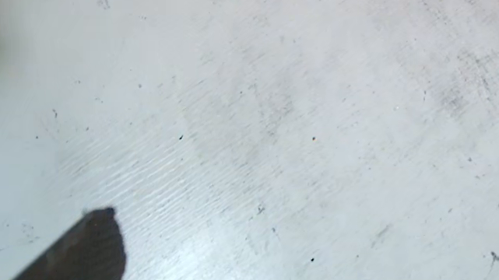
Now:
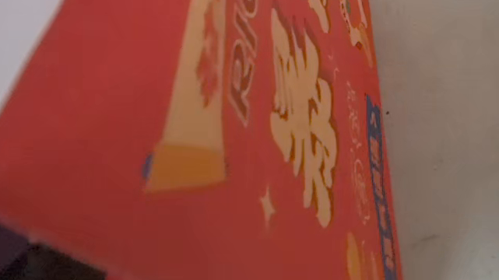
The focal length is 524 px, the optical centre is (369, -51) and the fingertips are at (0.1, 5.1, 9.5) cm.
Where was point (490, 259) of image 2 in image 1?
[439, 222]
